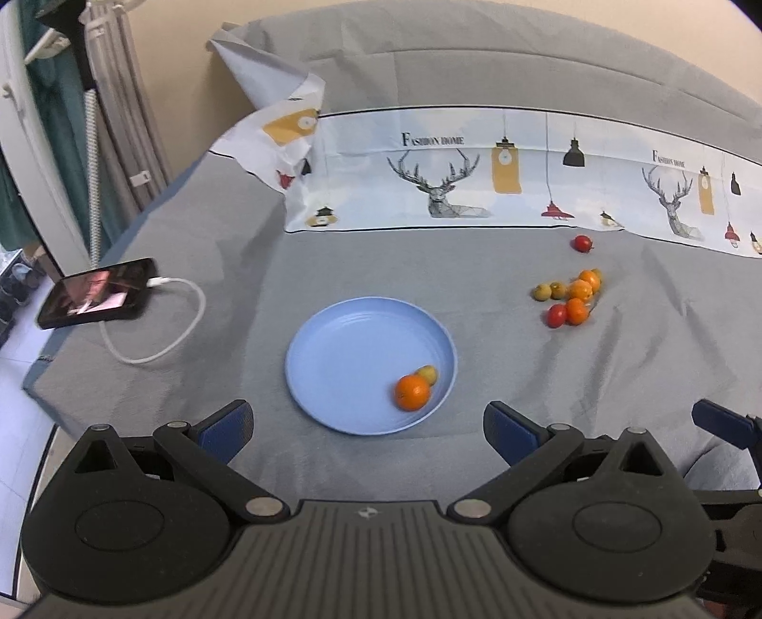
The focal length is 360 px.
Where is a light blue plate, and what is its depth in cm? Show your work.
Position in the image: (329, 333)
Opposite edges: (284, 366), (457, 366)
Apparent span = 457 - 284 = 173 px
Actual span: about 19.9 cm
Distance from the camera = focal length * actual span / apparent span = 360 * 19.9 / 173 = 41.4 cm
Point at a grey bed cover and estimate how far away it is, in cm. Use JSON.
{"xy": [429, 266], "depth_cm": 55.1}
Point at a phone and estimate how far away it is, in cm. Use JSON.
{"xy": [98, 293], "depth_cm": 28.8}
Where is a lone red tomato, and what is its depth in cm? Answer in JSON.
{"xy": [582, 243], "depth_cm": 54.8}
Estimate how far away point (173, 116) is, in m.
0.789
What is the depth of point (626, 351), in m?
0.404
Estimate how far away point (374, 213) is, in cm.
66.5
